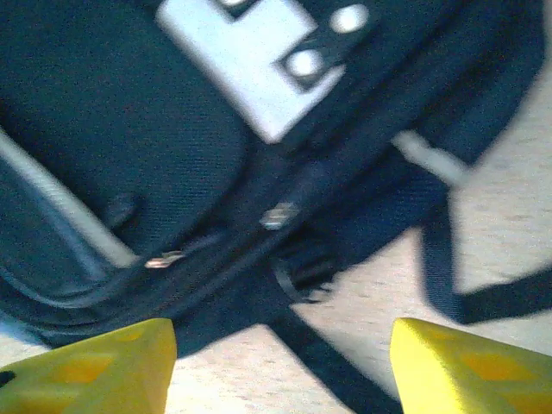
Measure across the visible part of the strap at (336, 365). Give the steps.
True size: about 2.4 cm
Opposite edges: (322, 382), (344, 357)
Size in the image = sqrt((344 - 322)^2 + (382 - 357)^2) = 33 px
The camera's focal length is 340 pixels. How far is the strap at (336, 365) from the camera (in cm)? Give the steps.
Depth = focal length * true size / size in the image = 340 * 2.4 / 33 = 24.7 cm
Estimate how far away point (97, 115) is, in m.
0.20
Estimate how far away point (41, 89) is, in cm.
20.2
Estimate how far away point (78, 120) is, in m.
0.20
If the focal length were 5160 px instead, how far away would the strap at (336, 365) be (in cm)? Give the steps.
Depth = focal length * true size / size in the image = 5160 * 2.4 / 33 = 375.3 cm
